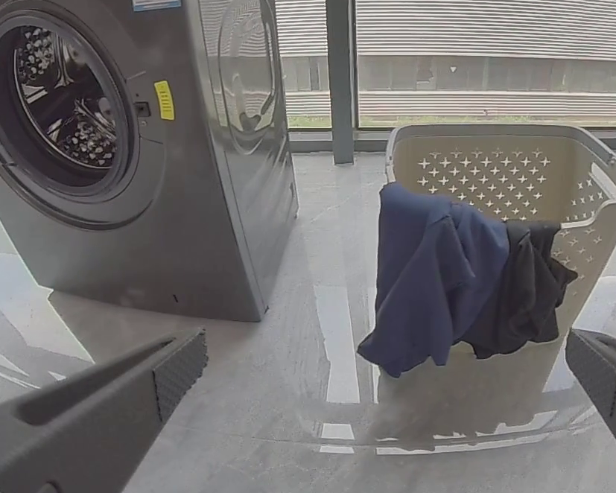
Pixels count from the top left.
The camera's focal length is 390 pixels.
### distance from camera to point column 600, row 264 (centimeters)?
50.7 cm

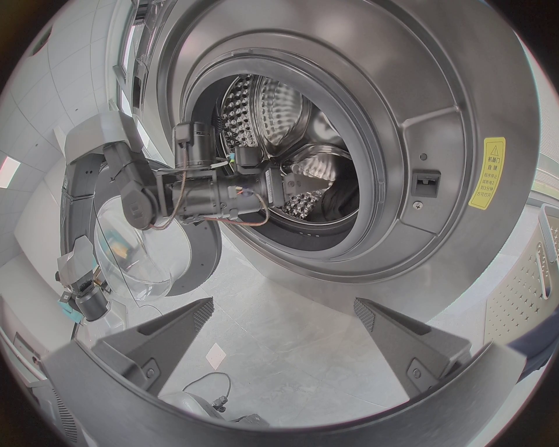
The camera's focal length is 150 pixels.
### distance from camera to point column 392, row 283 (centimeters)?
17.6 cm

